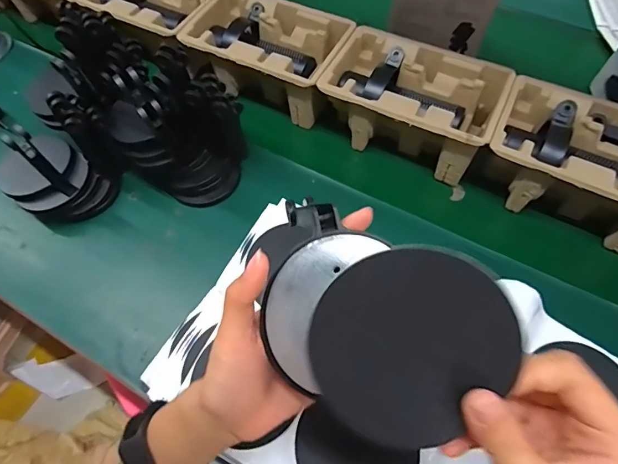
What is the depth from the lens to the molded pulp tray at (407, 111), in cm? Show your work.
Opposite edges: (324, 69), (492, 133)
Real size parallel to the image plane ≈ 25.2 cm
Apparent size = √((492 - 324)² + (133 - 69)²) = 180 px
Focal length ≈ 430 px
Depth = focal length · real size / apparent size = 430 · 25.2 / 180 = 60.2 cm
